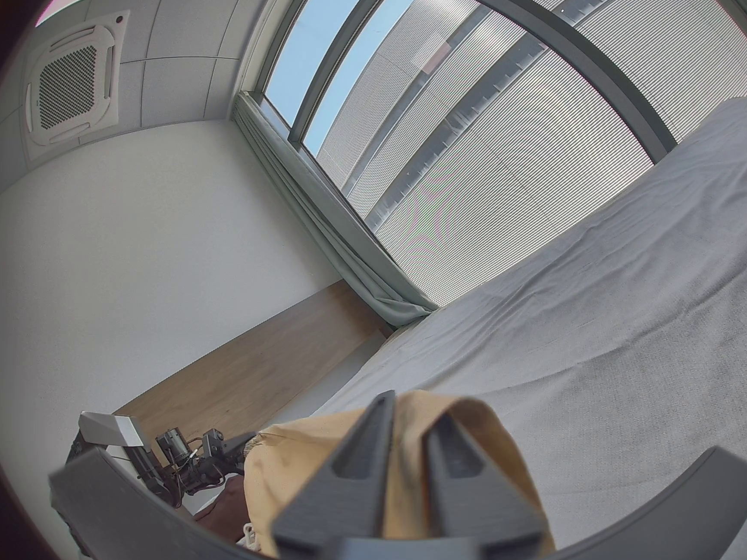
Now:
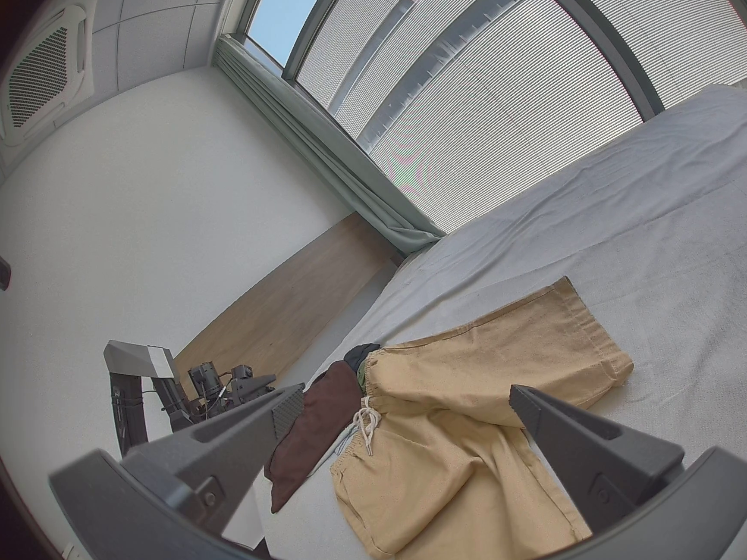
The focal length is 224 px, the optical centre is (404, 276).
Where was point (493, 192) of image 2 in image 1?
[489, 262]
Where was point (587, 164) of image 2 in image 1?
[594, 223]
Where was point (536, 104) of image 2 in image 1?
[532, 160]
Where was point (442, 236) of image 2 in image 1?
[433, 310]
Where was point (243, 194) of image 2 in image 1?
[232, 249]
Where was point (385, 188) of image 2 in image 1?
[374, 255]
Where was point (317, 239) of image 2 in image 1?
[298, 304]
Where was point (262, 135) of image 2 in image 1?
[263, 193]
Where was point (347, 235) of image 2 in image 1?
[332, 302]
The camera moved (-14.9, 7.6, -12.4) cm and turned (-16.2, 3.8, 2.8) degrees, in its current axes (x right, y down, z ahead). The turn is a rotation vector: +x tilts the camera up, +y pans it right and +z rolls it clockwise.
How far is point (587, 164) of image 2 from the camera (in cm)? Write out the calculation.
In image 1: (594, 223)
Lens distortion: too large to triangulate
Estimated depth ≈ 61.7 cm
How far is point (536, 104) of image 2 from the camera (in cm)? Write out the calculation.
In image 1: (532, 160)
Lens distortion: too large to triangulate
Estimated depth ≈ 76.2 cm
